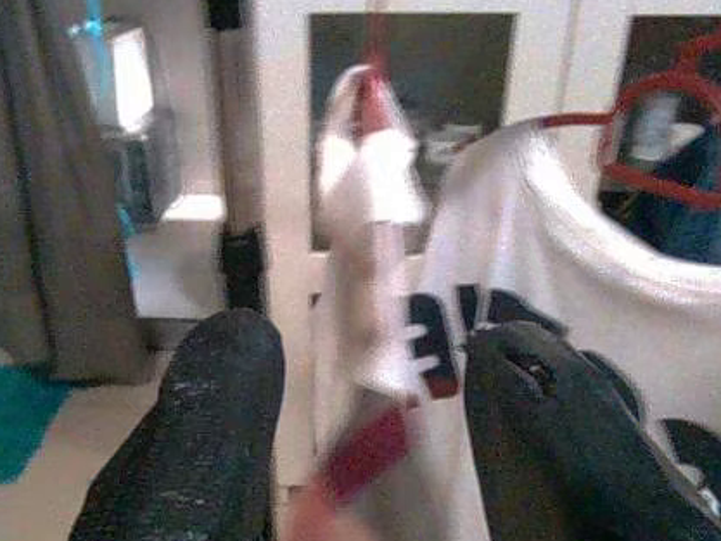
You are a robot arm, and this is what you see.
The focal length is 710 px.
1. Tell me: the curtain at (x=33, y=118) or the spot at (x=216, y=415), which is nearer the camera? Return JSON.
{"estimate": "spot at (x=216, y=415)"}
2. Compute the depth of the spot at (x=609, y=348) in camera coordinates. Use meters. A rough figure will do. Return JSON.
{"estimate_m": 0.35}
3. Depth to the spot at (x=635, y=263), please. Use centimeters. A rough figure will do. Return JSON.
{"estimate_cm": 33}
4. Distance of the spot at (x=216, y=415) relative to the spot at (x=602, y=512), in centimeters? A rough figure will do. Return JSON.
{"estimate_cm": 4}
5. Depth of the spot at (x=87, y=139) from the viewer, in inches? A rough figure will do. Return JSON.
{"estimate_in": 43}
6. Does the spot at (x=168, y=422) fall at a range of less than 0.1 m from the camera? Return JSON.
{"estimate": true}
